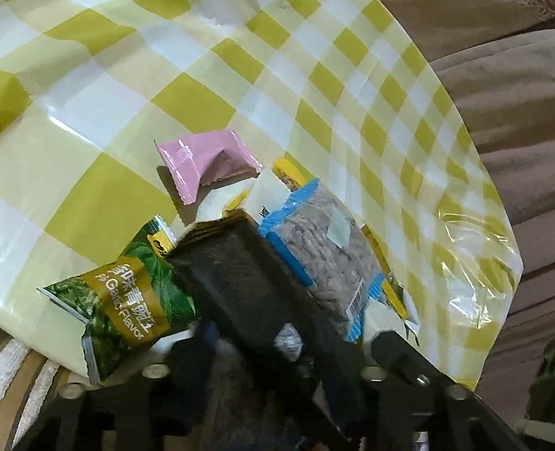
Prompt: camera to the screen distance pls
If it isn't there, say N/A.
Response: N/A

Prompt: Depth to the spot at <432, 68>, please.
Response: Approx. 47.7 cm

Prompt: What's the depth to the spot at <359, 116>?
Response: Approx. 40.6 cm

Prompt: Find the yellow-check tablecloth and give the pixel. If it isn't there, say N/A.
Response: <81, 59>

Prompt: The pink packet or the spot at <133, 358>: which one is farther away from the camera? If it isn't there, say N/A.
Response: The pink packet

